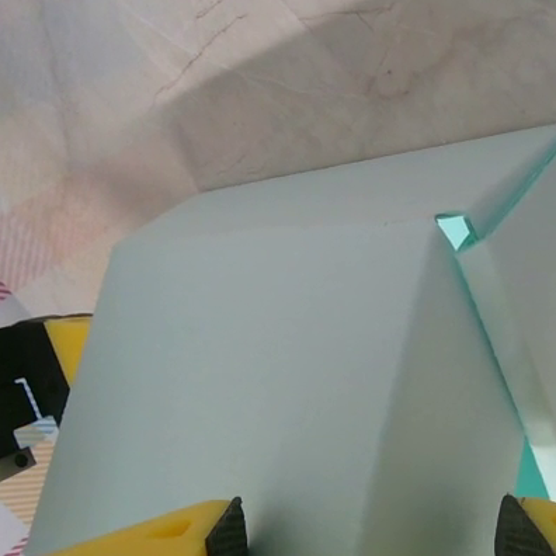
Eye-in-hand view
(1) Tell me how the hand must move, in its own frame, to be at the box seen at <312, 346>. (in cm) Reply in plain English.
Solution: Roughly 1.0 centimetres to the left, 2.6 centimetres up and 1.6 centimetres forward.
